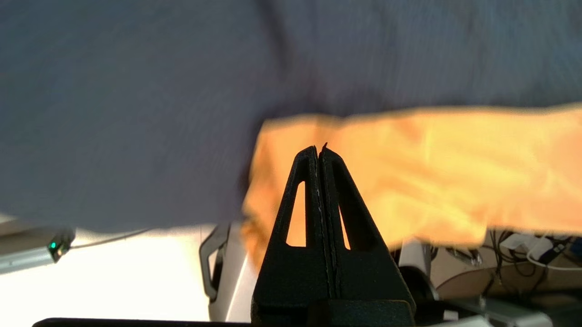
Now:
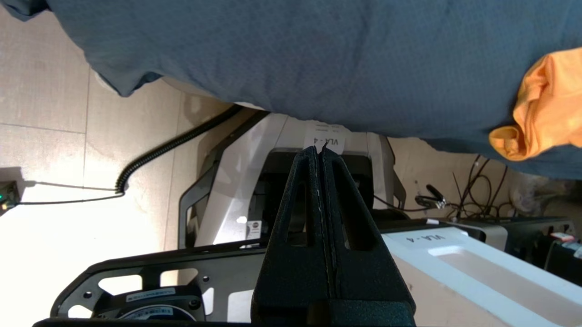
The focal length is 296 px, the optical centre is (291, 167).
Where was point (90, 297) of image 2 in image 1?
out of view
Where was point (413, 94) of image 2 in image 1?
hidden
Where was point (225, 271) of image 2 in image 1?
out of view
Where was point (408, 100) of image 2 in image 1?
hidden
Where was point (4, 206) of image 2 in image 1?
[59, 251]
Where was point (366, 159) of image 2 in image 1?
hidden
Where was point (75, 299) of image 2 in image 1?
out of view
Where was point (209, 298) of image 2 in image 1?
out of view
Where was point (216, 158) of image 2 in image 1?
hidden
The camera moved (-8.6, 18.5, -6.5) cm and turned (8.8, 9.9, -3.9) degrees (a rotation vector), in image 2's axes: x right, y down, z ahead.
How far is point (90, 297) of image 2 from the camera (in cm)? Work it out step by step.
Same point in image 1: out of view, so can't triangulate
Depth ≈ 27.4 cm
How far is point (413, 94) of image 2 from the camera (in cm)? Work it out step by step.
Same point in image 1: hidden, so can't triangulate
Depth ≈ 35.5 cm
